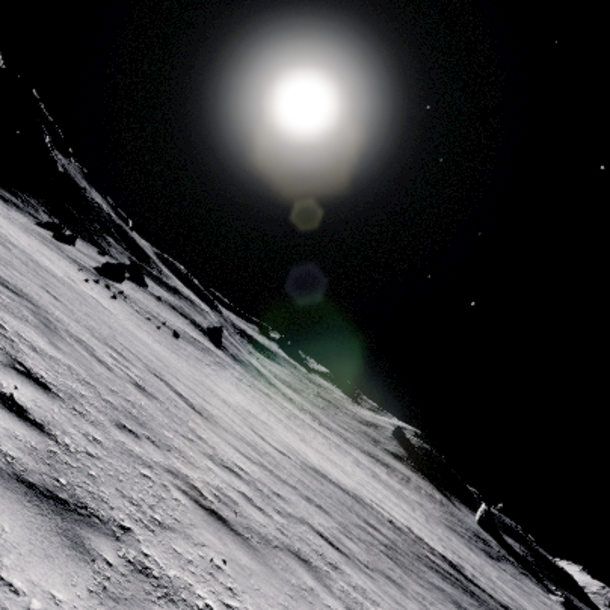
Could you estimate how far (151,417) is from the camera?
733 cm

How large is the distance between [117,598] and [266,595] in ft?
6.65

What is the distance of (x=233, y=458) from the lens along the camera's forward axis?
30.2 ft

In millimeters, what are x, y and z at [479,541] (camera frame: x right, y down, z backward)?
(18199, 24248, -54074)

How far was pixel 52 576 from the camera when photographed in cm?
248

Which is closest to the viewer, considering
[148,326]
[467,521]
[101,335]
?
[101,335]

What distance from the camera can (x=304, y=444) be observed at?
22.1 meters

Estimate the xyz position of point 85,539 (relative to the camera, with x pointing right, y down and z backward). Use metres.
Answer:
(-1.27, 1.33, -2.99)

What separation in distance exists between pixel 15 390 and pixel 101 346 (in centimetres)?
571

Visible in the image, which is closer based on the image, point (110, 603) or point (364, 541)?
point (110, 603)

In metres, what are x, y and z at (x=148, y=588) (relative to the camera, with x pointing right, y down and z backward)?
(-0.92, 1.63, -3.06)

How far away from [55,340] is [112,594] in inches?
208

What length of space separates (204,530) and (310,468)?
490 inches

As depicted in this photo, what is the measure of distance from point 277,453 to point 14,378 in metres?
10.6

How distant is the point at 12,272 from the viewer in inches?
393

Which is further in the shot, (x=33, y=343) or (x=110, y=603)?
(x=33, y=343)

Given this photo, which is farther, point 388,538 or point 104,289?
point 104,289

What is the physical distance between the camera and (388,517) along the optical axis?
19785 mm

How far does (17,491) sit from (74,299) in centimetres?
1153

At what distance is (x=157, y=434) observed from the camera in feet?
22.0

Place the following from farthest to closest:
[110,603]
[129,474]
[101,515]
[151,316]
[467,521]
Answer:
[467,521]
[151,316]
[129,474]
[101,515]
[110,603]

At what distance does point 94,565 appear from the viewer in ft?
9.29

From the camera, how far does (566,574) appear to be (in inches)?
3033
